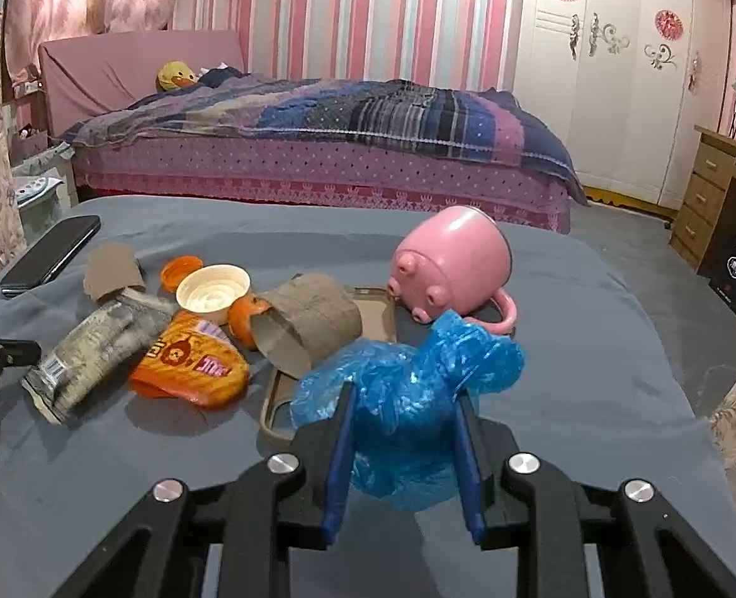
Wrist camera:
What distance separates the surface at [335, 383] from the camera (m)? 0.130 metres, roughly.
What depth would a depth sensor at the camera report for the surface at [565, 194] (m)? Its depth is about 0.991 metres.
Between the surface at [483, 64] and the surface at [566, 217], which is nearer the lens? The surface at [566, 217] is closer.
which of the surface at [394, 19] and the surface at [603, 225] does the camera see from farther away The surface at [394, 19] is further.
Give me the range from the camera to the surface at [299, 452]. (in m) Close to 0.085 metres.
how far the surface at [565, 194] from the surface at [483, 64]
(in m) About 2.094 metres.
